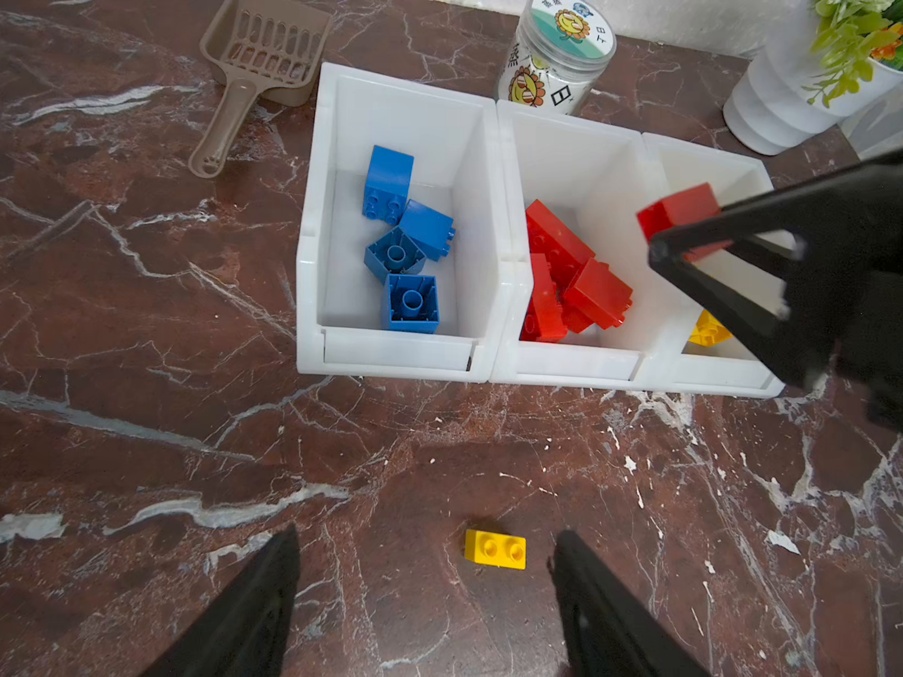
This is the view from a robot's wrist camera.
**To widen the gap between the red lego at column 679, row 216 and the flat yellow lego at column 495, row 549, which way in the picture should the red lego at column 679, row 216 be slid, right or left?**
Right

**If your gaze crosses the photo side to side and lands on the flat yellow lego at column 495, row 549 earlier than the red lego at column 679, row 216, which edge is it heading toward, right or left?**
Right

